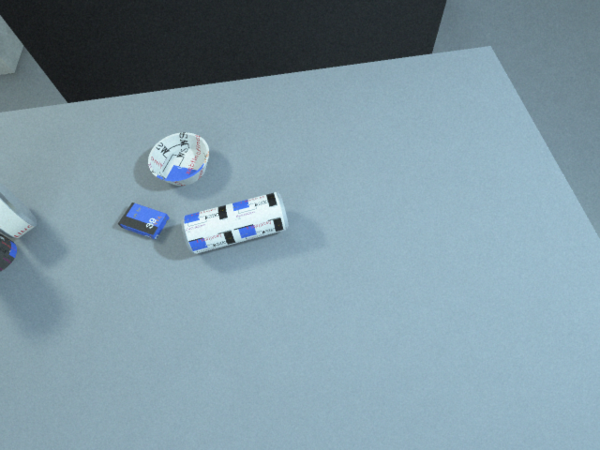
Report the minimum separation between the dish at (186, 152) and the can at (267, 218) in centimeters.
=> 6.4 cm
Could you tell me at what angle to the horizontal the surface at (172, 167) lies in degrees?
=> 0°
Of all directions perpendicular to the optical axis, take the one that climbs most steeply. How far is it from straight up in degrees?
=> 61°
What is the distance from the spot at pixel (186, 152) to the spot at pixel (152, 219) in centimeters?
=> 12.8 cm
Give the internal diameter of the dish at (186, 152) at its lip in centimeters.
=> 8.4 cm
